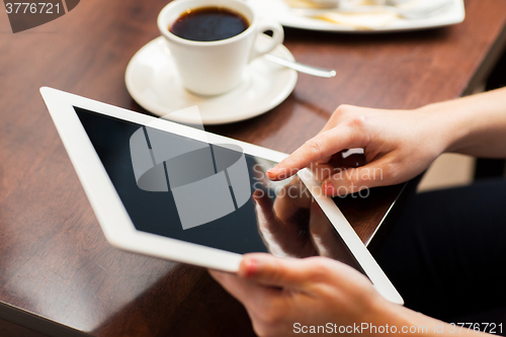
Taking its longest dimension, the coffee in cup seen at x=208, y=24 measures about 67 millimeters.
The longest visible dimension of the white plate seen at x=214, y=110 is 142 millimeters.
